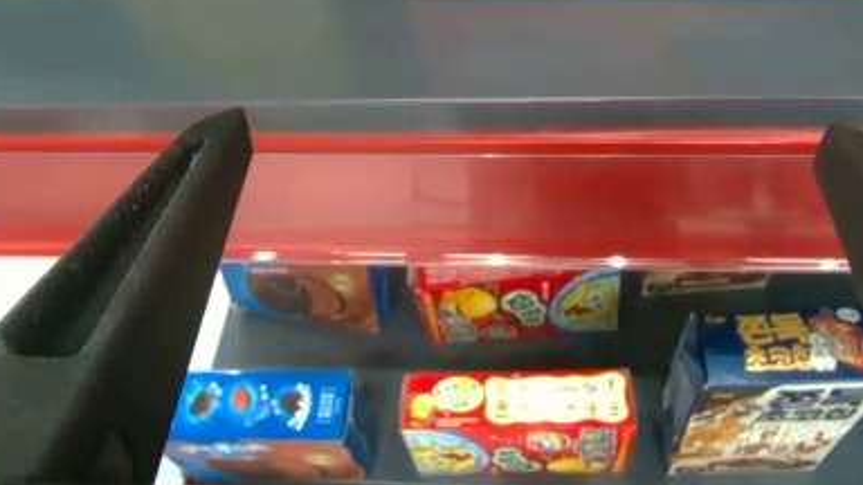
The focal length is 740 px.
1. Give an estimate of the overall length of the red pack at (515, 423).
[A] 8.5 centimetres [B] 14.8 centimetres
[B]
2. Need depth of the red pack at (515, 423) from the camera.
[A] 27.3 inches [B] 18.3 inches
[B]
